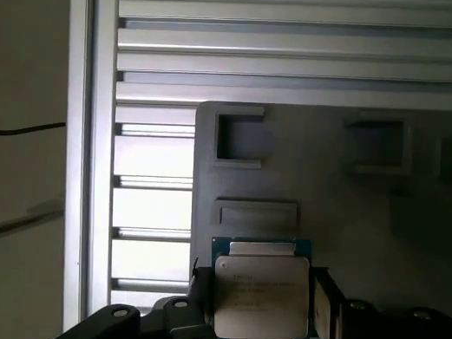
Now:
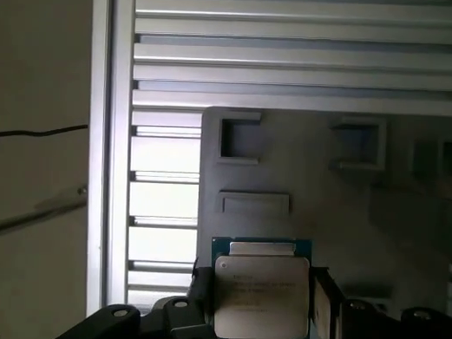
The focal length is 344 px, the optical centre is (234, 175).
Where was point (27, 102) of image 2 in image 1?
[20, 102]
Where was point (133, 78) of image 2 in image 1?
[117, 69]
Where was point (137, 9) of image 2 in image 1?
out of view
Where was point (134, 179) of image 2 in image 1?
[118, 184]
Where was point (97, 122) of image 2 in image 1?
[76, 120]
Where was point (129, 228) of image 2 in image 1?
[113, 241]
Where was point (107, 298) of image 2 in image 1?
hidden
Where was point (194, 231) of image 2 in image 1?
[187, 245]
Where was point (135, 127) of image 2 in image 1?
[120, 124]
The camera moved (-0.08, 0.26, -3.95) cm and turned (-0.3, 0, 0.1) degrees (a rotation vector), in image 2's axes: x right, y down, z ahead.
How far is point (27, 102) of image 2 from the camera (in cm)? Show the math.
In image 1: (20, 102)
Lens distortion: small
Without the rotation = (20, 102) rotated by (0.3, 0, -0.1) degrees = (20, 100)
Shift in x = 20 - 27 = -7 px, too small to triangulate
Depth ≈ 111.9 cm
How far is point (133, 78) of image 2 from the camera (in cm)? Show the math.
In image 1: (117, 69)
Lens distortion: small
Without the rotation = (117, 69) rotated by (0.3, 0, -0.1) degrees = (117, 67)
Shift in x = 117 - 133 = -16 px
Pixels from centre = 117 - 234 = -117 px
Depth = (focal length × move right - pixels from centre × move ahead) / shift = (344 × (-0.08) - (-117) × (-3.95)) / (-16) = (-27.52 - 462.15) / (-16) = -489.67 / (-16) = 30.6 cm
